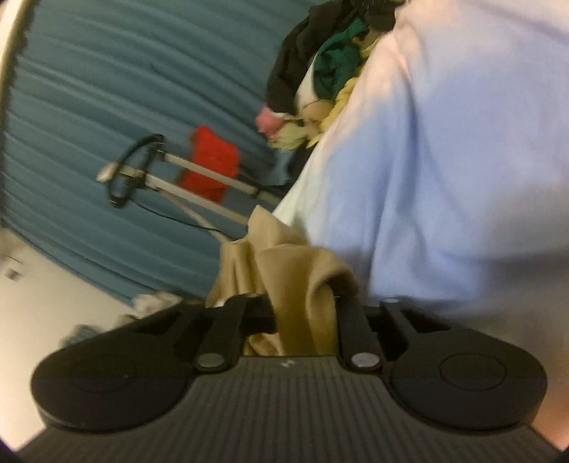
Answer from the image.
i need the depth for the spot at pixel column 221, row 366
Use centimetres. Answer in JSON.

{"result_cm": 5.5}

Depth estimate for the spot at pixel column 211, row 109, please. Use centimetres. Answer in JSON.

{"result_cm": 113.2}

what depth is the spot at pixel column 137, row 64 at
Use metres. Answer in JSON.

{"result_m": 0.974}

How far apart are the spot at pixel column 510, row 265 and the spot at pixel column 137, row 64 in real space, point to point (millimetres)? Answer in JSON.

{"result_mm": 1458}

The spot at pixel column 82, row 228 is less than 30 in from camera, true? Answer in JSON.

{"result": false}

